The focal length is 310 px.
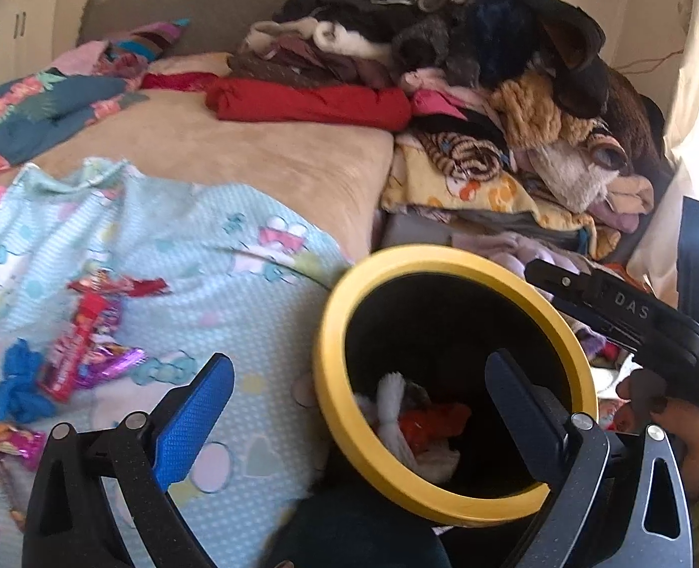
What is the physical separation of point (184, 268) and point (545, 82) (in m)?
0.852

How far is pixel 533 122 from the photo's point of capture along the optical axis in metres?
0.576

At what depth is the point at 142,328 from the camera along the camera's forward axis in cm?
20.2

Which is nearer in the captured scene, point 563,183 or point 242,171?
point 242,171

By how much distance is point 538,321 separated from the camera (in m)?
0.293

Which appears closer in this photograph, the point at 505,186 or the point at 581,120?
the point at 581,120

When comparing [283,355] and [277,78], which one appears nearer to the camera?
[283,355]

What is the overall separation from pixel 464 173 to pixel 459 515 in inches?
29.47

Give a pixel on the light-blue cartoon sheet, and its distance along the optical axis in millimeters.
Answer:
(196, 235), 283 millimeters

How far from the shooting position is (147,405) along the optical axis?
0.532 ft

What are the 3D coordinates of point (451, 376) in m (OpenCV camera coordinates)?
(0.139, 0.128, 0.396)

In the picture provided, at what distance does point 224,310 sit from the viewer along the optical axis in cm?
23.5

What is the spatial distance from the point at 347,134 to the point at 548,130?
491mm

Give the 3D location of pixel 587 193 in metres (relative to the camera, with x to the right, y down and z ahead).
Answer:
(0.596, -0.221, 0.578)

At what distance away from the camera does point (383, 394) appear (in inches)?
14.32

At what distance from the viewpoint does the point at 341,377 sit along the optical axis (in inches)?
7.43

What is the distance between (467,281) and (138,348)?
32.2cm

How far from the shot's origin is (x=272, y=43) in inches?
24.58

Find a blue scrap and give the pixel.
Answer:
(20, 385)
